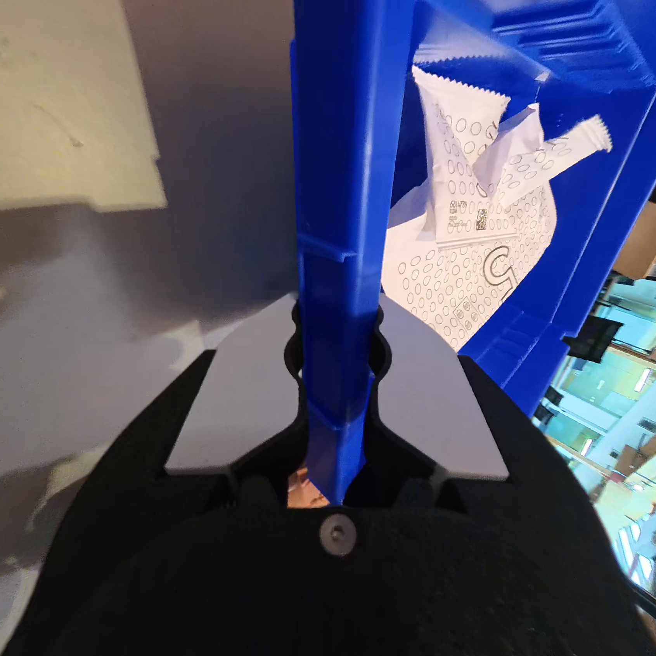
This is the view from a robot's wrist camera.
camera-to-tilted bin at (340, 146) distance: 7.6 centimetres
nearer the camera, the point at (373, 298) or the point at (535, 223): the point at (373, 298)
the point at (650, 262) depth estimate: 131.0 centimetres
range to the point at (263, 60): 16.0 centimetres
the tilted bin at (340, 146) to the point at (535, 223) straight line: 21.5 centimetres
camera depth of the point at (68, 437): 18.4 centimetres
